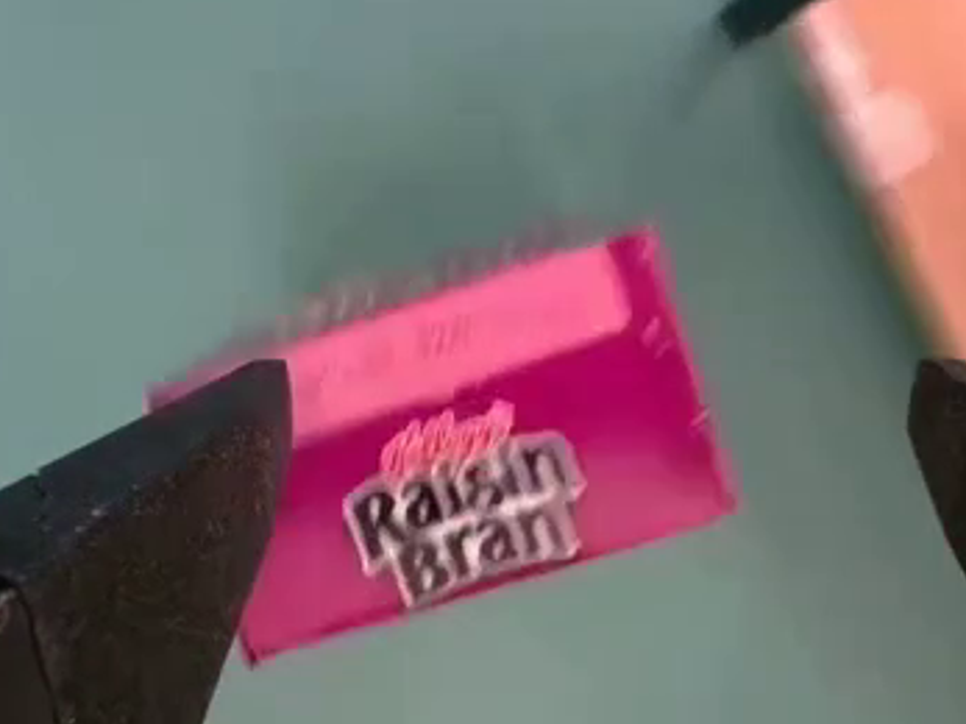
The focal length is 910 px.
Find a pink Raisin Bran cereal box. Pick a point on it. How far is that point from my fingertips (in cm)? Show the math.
Where the fingertips would meet: at (625, 410), depth ≈ 10.9 cm
Pink Raisin Bran cereal box: at (508, 452), depth ≈ 11.9 cm
Ahead = object depth - fingertip depth = 11.9 - 10.9 = 1.0 cm
Right of the fingertips ≈ -1.4 cm
Down from the fingertips ≈ 0.7 cm
Distance = √(ahead² + right² + down²) = √(1.0² + (-1.4)² + 0.7²) = 1.9 cm
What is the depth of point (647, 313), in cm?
12.1
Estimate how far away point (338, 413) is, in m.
0.117
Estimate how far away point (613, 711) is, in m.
0.253
